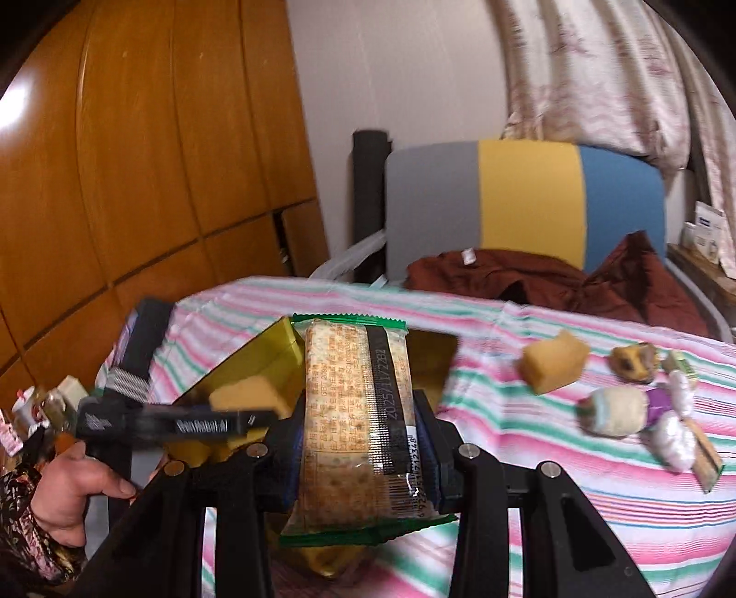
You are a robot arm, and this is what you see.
- cracker packet (x, y): 354,414
- the point at 479,314 or the point at 384,98 nearer camera: The point at 479,314.
- the point at 393,411 depth: 9.8 cm.
